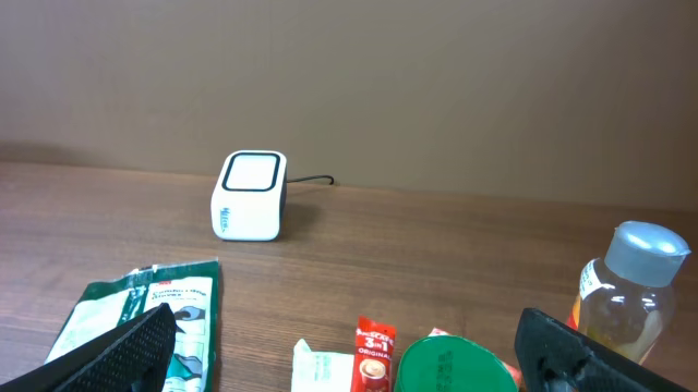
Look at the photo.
Input: What advance is still needed to bring the fingertips level with the packet at (180, 284)?
Output: approx. 21.5 cm
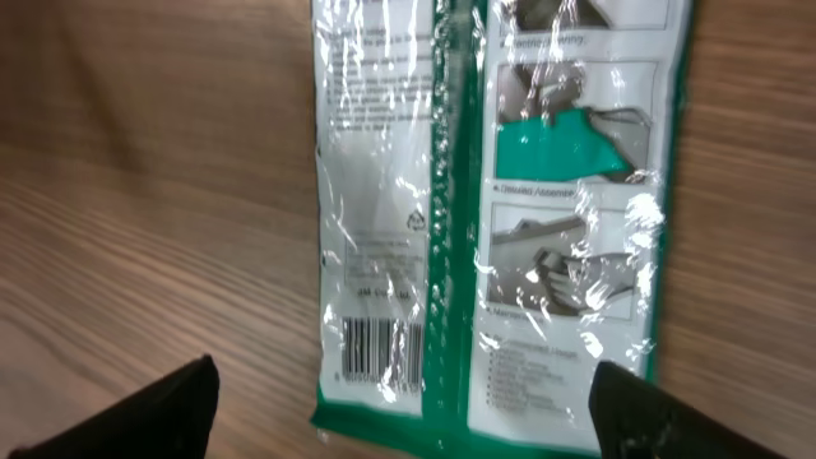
Input: What advance is still needed to bring the fingertips level with the packet at (500, 102)?
Output: approx. 8.8 cm
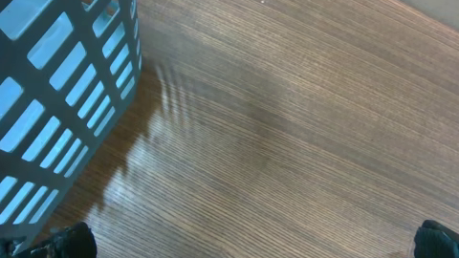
Input: What advance is still needed to bring the fingertips level with the grey plastic lattice basket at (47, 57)?
Output: approx. 7.4 cm
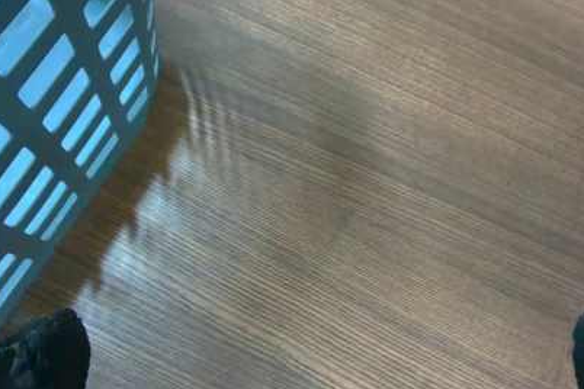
Input: What advance is still needed to bring the fingertips level with the grey plastic lattice basket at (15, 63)?
Output: approx. 7.3 cm
